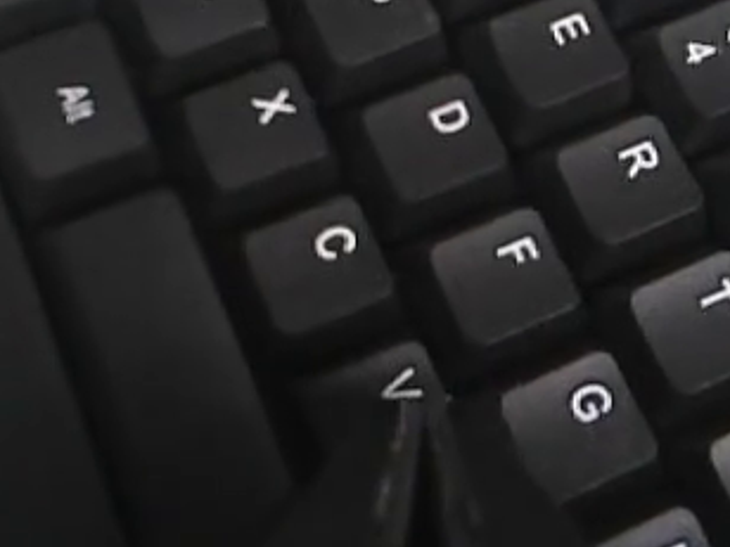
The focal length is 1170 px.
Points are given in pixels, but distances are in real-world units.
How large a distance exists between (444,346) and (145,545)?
3.9cm

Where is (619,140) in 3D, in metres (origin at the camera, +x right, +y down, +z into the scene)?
(0.031, -0.016, 0.139)

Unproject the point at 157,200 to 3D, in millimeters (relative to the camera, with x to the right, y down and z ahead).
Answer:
(-24, -9, 137)

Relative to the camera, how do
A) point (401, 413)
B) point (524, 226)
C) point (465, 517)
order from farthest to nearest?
1. point (524, 226)
2. point (401, 413)
3. point (465, 517)

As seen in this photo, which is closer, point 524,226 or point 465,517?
point 465,517

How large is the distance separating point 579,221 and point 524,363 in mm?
18

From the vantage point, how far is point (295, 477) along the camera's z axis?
12.8 cm

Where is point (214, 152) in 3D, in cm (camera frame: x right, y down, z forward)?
(-1.8, -1.4, 13.8)

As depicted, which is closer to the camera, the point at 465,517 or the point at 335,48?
the point at 465,517

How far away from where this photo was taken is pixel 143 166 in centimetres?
13.9

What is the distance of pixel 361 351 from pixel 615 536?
34 mm

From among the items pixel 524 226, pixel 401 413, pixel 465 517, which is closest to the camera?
pixel 465 517

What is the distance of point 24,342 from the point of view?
5.32 inches

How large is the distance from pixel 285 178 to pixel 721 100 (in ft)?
0.177

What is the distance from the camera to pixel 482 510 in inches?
3.64

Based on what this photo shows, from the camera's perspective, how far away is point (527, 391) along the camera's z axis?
13.0 centimetres

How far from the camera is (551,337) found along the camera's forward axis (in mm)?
133

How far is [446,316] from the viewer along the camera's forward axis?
13.3 cm

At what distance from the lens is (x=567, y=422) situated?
0.129 meters

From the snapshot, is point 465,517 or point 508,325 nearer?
point 465,517

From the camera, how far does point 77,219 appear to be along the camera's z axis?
0.454ft

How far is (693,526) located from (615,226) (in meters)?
0.035
